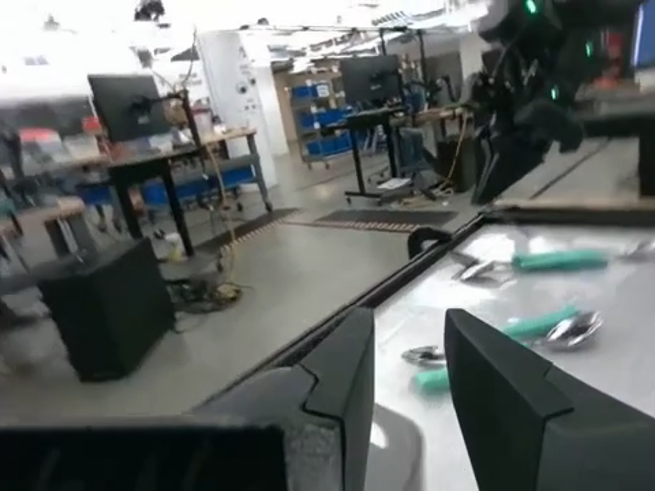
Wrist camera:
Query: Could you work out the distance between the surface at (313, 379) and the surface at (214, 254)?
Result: Around 3.72 meters.
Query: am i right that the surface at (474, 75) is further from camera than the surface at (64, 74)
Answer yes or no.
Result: No.
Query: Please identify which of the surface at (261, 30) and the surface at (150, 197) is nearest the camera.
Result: The surface at (150, 197).
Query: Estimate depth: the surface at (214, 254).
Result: Around 3.68 meters.
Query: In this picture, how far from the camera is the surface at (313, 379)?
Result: Around 0.07 meters.
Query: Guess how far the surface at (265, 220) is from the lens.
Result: Around 5.07 meters.
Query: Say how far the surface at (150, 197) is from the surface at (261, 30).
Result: Around 2.91 meters.
